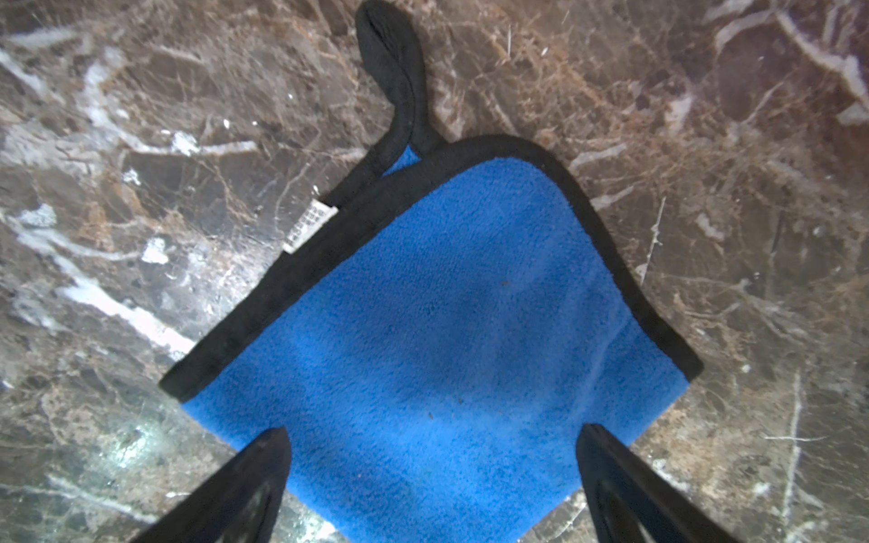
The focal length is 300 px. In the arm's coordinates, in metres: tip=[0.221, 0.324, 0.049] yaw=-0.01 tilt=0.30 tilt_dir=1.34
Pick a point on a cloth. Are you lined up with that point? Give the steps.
Cloth: pixel (447, 329)
Spot straight below the gripper: (430, 397)
Error right in the picture ≈ 0.007 m
Error up in the picture ≈ 0.025 m
Picture right, in the arm's axes = (cos(yaw), sin(yaw)) = (cos(-0.01), sin(-0.01)) = (1.000, -0.010)
Picture up, in the arm's axes = (-sin(yaw), cos(yaw)) = (0.010, 1.000)
Move = error right × picture right + error up × picture up = 0.007 × (1.000, -0.010) + 0.025 × (0.010, 1.000) = (0.007, 0.025) m
Goal = tip + move = (0.221, 0.324) + (0.007, 0.025) = (0.228, 0.349) m
Distance to move = √(0.007² + 0.025²) = 0.026 m
Lined up (within 0.02 m)? 0.026 ≥ 0.02, so no
